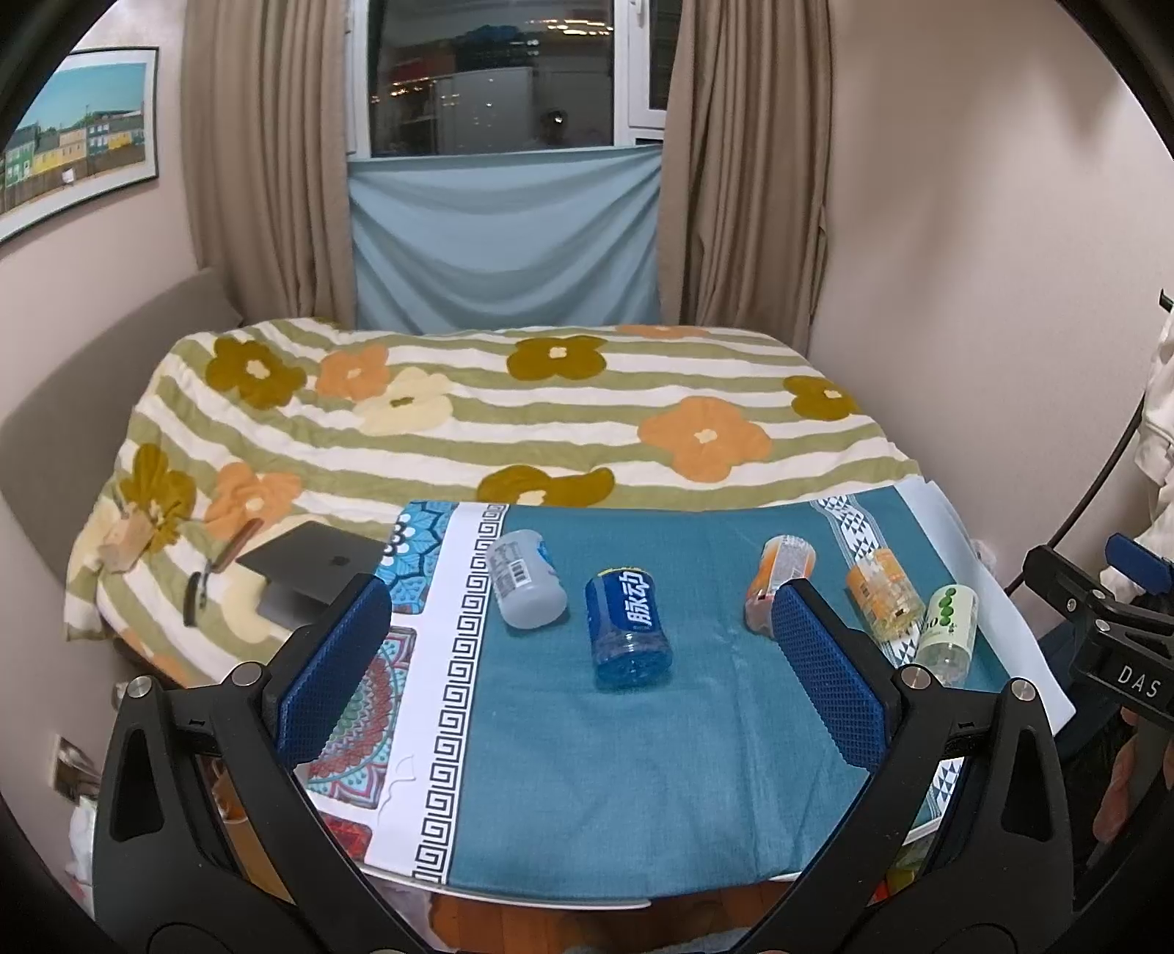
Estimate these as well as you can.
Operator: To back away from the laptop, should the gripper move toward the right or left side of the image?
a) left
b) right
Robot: b)
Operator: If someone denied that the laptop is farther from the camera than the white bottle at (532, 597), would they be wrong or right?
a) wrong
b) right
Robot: a)
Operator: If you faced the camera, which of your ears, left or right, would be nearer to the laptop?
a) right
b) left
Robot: a)
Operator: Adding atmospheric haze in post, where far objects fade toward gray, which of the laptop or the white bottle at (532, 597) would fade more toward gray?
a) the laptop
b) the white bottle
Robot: a)
